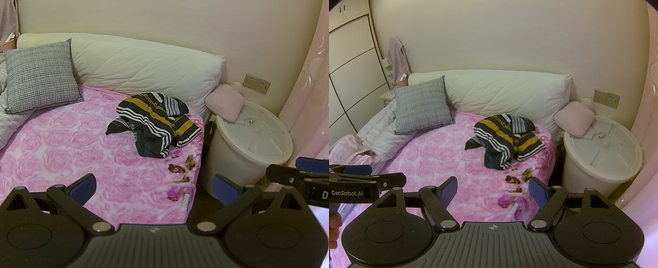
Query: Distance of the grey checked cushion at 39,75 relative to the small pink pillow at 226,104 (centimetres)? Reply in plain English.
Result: Looks like 91.0 centimeters.
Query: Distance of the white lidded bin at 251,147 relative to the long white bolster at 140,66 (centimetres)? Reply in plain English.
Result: Looks like 65.5 centimeters.
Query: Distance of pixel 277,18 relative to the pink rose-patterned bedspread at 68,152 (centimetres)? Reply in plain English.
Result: Looks like 111.4 centimeters.
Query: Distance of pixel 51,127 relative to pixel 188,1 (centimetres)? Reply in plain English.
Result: Looks like 85.5 centimeters.
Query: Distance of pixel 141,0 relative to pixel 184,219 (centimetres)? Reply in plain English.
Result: Looks like 93.7 centimeters.
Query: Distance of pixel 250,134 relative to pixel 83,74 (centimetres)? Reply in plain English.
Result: Looks like 94.3 centimeters.
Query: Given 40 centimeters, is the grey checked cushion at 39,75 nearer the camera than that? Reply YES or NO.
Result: NO
